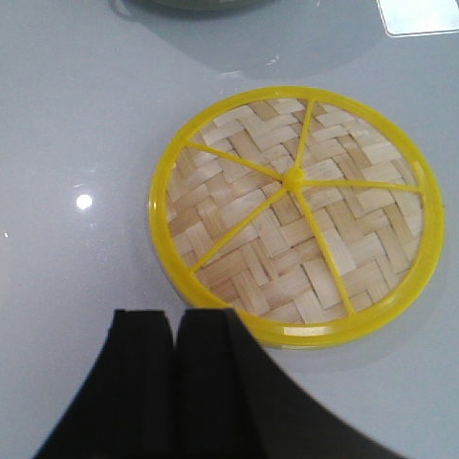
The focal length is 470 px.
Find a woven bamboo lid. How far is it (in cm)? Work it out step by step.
Pixel: (297, 217)
Opposite edges: (168, 147), (427, 282)
Span in pixels = sqrt((427 - 168)^2 + (282 - 147)^2) = 292 px
Physical span ≈ 21.9 cm
Distance = focal length * physical span / span in pixels = 470 * 21.9 / 292 = 35.2 cm
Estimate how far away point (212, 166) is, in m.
0.375
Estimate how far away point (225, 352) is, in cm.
9.9
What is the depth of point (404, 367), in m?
0.324
